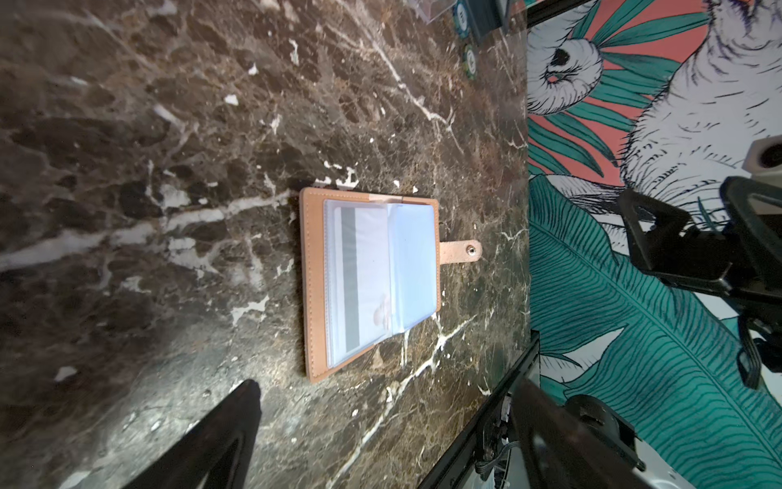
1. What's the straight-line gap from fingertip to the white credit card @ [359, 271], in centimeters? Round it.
10 centimeters
